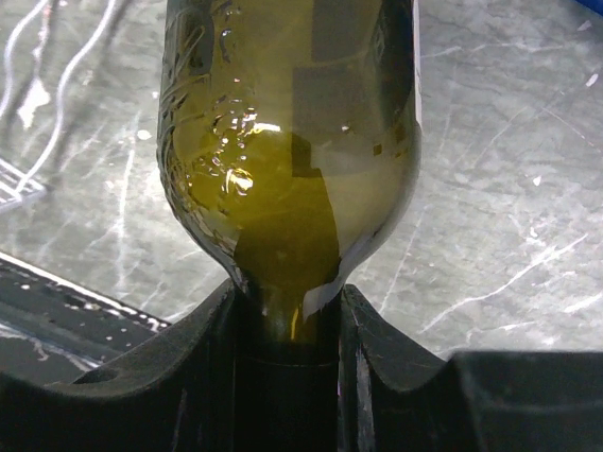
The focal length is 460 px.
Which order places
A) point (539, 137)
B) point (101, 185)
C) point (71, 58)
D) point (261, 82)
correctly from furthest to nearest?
point (101, 185) > point (71, 58) > point (539, 137) > point (261, 82)

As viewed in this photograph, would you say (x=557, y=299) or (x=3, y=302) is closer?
(x=557, y=299)

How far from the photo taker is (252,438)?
0.114m

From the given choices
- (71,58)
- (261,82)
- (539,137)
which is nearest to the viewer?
(261,82)

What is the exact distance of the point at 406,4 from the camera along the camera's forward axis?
121mm

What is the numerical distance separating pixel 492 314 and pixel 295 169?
0.276 meters

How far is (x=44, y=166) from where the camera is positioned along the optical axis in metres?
0.340

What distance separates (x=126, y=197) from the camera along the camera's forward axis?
1.112ft

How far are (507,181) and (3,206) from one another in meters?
0.333

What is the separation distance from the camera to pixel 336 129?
0.104 m

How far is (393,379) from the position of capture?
67 millimetres

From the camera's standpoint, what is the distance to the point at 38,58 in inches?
12.49

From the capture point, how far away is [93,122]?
32.5 centimetres

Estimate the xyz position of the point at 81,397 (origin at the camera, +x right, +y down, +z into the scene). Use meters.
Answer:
(-0.021, 0.016, 0.044)

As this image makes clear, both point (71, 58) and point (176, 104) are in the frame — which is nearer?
point (176, 104)

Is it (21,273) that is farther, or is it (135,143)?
(21,273)

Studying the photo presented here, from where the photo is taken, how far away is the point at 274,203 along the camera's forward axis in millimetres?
105

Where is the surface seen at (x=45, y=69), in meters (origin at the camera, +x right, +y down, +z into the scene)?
(-0.176, -0.107, 0.319)

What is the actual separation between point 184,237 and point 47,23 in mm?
168

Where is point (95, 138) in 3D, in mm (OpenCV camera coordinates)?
(-146, -62, 329)

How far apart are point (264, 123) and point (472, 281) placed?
26.3 cm

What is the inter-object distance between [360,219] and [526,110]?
0.228 m

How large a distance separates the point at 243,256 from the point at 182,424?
1.85 inches
